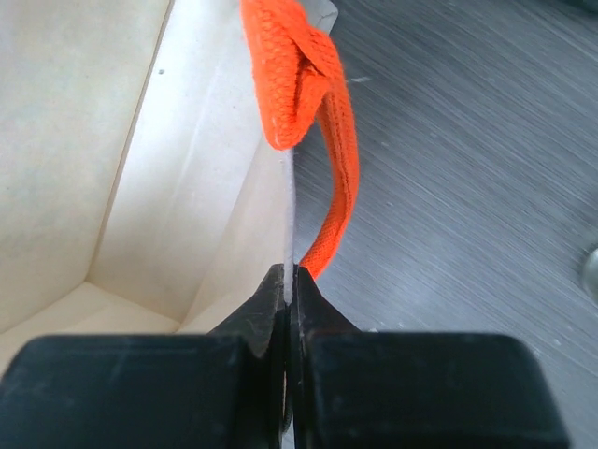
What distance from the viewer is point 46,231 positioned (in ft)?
0.959

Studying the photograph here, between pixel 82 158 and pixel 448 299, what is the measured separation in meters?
0.346

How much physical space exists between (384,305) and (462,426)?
34.4 centimetres

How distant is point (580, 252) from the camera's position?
0.323 meters

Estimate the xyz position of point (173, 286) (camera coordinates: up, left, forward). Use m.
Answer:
(-0.057, 0.119, 0.361)

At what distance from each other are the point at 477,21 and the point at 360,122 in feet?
0.396

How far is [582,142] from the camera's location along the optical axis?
0.995 ft

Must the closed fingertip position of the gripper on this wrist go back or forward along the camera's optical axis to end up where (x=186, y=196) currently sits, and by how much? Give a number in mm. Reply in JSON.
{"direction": "forward", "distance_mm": 192}

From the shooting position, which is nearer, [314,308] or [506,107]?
[314,308]

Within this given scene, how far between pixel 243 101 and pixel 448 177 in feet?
0.632

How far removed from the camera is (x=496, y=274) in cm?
33.8

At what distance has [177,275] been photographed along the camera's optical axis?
359mm

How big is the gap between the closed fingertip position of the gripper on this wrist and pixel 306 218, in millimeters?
203

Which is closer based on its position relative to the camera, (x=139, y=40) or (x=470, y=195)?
(x=139, y=40)

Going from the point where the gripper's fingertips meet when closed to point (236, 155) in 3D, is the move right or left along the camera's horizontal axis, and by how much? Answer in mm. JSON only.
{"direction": "left", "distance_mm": 49}

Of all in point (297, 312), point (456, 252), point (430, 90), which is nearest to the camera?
point (297, 312)

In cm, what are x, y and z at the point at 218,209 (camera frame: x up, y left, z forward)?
(1.8, 7.1, 34.3)

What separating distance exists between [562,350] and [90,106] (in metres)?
0.466

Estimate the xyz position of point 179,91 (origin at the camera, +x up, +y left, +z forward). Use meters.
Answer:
(0.120, 0.099, 0.318)

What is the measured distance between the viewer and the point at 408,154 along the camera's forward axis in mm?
325

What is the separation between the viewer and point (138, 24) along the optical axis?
282 mm

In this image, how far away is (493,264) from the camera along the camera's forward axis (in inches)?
13.22

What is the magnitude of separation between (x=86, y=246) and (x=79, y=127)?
117 millimetres

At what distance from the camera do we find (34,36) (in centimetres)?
21.7

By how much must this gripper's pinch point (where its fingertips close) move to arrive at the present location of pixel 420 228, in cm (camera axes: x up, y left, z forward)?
(1.8, -11.8, 18.8)

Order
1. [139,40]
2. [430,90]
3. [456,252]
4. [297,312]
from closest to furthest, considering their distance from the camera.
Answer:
[297,312] → [139,40] → [430,90] → [456,252]
